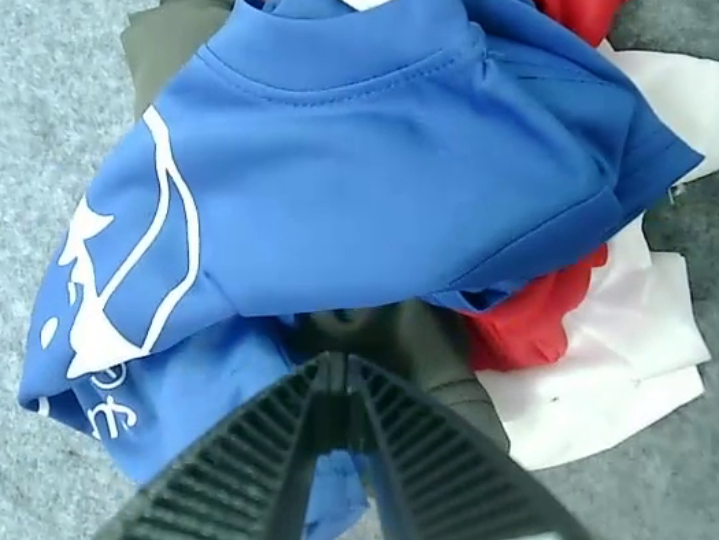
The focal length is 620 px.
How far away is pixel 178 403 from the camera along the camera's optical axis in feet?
0.666

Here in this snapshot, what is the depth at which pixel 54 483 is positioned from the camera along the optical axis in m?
0.324

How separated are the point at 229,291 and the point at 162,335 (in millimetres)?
28

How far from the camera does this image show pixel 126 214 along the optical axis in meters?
0.205

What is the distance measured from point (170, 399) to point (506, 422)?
12.4 cm

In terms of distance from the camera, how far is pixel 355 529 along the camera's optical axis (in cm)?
28.8

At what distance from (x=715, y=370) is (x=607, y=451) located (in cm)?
5.5

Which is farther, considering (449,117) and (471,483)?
(449,117)

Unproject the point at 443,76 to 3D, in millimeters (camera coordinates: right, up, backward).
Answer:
(23, 53, -169)

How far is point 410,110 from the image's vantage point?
0.179 m

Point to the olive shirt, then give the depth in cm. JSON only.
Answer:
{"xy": [191, 6], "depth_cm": 23.9}

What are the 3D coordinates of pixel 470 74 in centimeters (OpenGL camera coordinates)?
(3.0, 5.2, -16.5)

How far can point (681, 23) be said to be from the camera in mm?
248

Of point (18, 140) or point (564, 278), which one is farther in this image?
point (18, 140)

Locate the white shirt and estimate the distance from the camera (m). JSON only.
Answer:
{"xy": [627, 362], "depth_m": 0.212}

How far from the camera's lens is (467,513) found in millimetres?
85

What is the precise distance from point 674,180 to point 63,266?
206 mm

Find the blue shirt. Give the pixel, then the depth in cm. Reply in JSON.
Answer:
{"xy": [395, 169], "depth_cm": 17.7}

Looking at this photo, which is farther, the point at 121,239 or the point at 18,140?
the point at 18,140

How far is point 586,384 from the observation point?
0.713 ft
